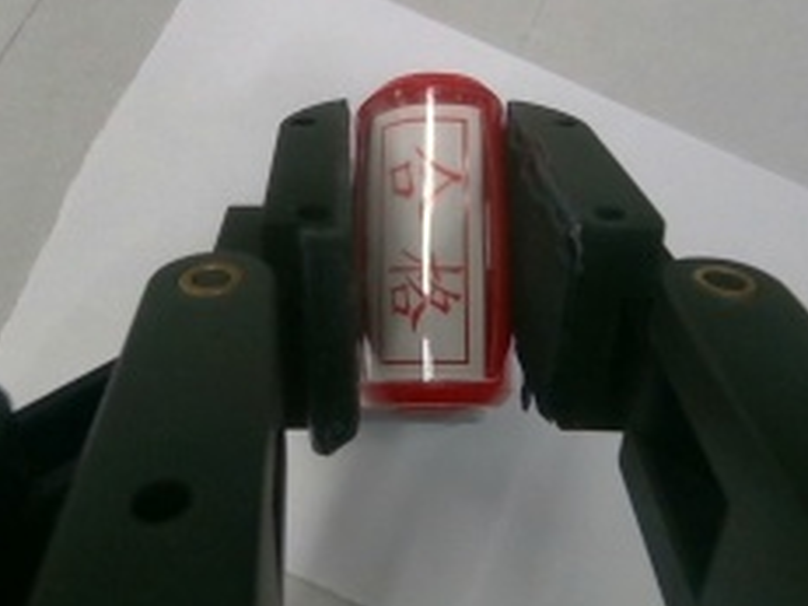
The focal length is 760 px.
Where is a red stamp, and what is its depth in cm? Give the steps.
Location: (431, 250)
Opposite edges: (429, 74), (436, 407)
Size in pixels = sqrt((436 - 429)^2 + (407 - 74)^2) = 333 px
True size ≈ 4.7 cm
Depth = focal length * true size / size in pixels = 760 * 4.7 / 333 = 10.7 cm
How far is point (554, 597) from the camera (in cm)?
12.7
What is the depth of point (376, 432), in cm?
13.2
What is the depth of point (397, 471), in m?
0.131
